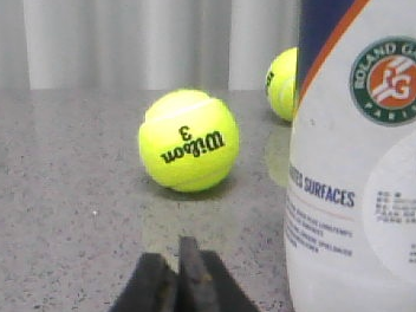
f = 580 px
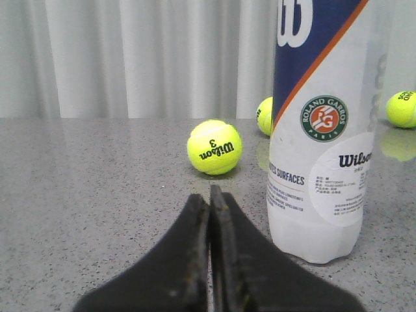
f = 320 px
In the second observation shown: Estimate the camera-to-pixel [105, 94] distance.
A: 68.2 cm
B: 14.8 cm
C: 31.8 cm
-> A
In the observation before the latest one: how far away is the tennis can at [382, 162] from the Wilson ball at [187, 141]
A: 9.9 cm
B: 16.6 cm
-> B
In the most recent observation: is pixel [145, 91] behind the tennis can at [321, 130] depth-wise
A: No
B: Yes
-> B
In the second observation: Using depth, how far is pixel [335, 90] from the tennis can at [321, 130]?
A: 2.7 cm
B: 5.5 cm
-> A
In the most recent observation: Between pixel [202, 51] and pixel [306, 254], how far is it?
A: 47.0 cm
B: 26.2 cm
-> A
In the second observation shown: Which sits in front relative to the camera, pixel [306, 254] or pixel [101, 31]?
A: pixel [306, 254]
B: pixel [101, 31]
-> A
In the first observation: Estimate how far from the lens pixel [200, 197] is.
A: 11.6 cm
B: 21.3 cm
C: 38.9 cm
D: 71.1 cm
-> C
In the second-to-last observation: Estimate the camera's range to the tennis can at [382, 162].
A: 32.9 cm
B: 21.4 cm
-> B
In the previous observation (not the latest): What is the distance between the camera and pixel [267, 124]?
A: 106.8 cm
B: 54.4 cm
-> B
